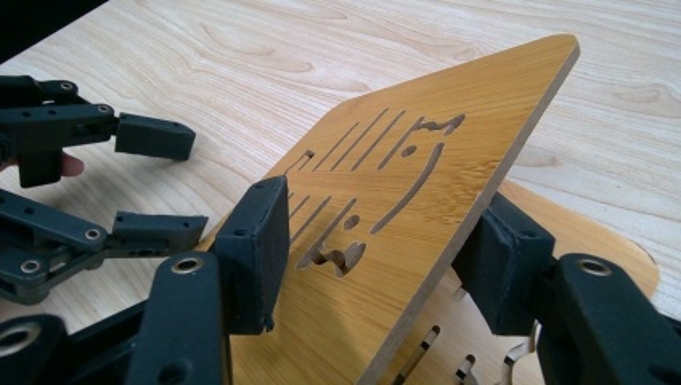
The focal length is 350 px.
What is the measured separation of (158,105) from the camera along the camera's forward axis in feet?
0.851

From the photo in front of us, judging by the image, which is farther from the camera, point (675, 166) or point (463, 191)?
point (675, 166)

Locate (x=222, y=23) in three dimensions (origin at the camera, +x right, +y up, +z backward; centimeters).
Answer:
(-10.3, 15.2, -30.8)

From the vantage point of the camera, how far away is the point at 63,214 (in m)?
0.139

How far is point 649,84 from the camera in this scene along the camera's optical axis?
0.191m

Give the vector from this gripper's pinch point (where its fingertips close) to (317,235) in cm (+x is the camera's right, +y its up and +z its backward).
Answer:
(-1.6, -0.5, -0.1)

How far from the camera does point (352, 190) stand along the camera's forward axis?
122 millimetres

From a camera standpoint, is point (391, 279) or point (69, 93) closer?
point (391, 279)

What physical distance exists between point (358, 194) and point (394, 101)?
7.1cm

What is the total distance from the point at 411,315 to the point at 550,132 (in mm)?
159

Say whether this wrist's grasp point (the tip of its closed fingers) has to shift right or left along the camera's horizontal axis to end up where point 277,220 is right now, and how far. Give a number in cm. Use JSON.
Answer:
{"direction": "left", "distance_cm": 2.5}

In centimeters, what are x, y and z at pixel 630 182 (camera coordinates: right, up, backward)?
(13.6, 0.5, -16.2)

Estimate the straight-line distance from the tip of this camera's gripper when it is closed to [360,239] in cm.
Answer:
1.8

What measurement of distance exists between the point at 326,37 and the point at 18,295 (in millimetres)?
238

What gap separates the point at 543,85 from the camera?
91 mm

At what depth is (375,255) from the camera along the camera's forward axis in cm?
8.8

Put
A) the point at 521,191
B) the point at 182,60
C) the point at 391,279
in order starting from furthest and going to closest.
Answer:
the point at 182,60, the point at 521,191, the point at 391,279

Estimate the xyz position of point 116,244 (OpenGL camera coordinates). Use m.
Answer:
(-0.096, -0.022, -0.150)

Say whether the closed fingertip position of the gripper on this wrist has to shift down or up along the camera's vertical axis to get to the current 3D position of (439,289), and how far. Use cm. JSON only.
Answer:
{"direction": "down", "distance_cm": 3.1}

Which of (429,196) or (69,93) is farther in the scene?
(69,93)

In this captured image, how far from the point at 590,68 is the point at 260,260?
0.749ft

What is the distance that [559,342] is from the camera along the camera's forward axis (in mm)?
66

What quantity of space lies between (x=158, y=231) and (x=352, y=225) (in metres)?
0.103

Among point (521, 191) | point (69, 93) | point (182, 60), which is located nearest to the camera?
point (521, 191)

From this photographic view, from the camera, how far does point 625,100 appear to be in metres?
0.188

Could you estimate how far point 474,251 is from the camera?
86 millimetres

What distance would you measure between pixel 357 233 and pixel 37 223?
12.3 cm
